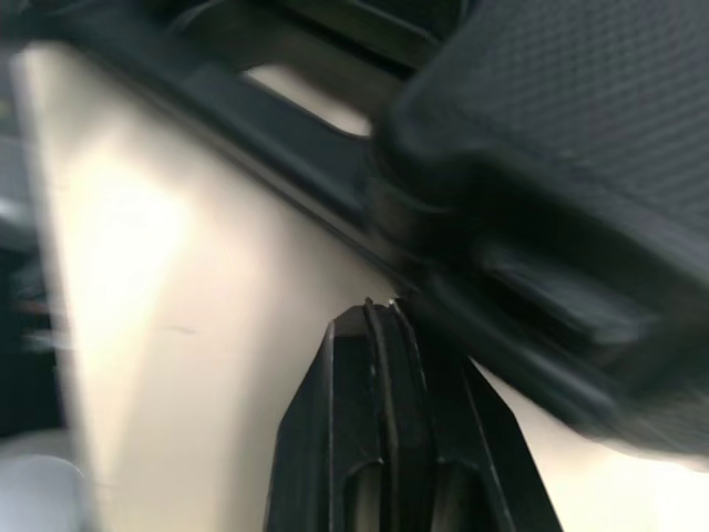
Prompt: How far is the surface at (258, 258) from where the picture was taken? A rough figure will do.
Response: 102 millimetres

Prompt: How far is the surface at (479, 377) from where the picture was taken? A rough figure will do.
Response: 65 millimetres

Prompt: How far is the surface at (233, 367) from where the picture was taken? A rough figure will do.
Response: 96 millimetres

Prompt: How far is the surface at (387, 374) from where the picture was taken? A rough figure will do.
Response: 64 millimetres

